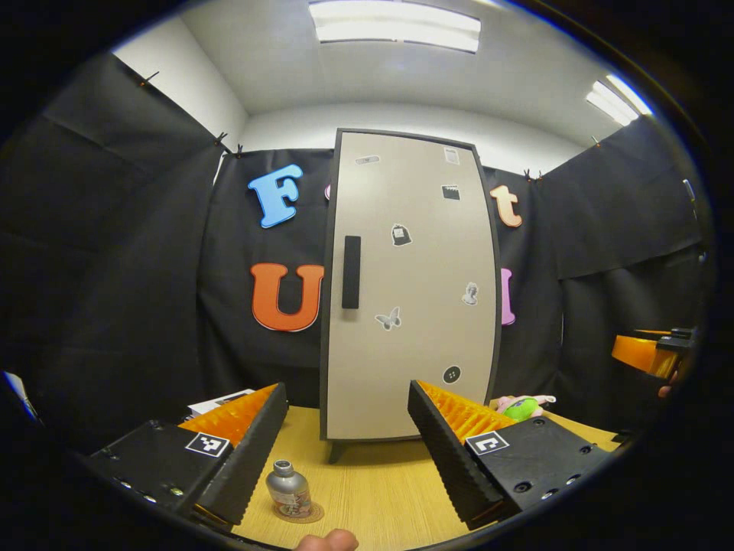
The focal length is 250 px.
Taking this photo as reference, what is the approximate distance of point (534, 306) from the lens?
3.140ft

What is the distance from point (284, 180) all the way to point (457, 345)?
3.402ft

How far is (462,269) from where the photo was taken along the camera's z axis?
482mm

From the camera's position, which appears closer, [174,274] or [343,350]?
[343,350]

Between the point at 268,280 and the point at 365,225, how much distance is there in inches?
21.98

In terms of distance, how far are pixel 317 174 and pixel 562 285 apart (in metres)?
1.329

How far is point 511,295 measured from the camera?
0.996 m

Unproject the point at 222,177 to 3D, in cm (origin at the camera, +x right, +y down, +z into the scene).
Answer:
(-70.3, -55.7, 96.5)

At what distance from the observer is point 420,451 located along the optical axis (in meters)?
0.486

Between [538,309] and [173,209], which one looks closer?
[173,209]

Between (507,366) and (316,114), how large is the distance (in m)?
2.460

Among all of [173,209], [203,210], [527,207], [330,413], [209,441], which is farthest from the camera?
[527,207]

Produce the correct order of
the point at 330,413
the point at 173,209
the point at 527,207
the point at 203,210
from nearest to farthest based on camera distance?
1. the point at 330,413
2. the point at 173,209
3. the point at 203,210
4. the point at 527,207

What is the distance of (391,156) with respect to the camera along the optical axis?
20.37 inches

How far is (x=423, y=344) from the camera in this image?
456 millimetres

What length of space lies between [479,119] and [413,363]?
2.274m

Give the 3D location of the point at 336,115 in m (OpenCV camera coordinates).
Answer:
(-0.233, -1.549, 1.663)

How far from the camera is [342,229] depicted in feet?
1.561

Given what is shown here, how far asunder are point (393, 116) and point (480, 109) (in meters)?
0.854

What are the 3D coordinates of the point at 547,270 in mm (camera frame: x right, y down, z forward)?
(877, -29, 948)

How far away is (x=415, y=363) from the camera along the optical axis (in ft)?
1.471

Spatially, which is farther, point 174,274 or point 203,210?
point 203,210

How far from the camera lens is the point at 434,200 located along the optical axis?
50.2cm
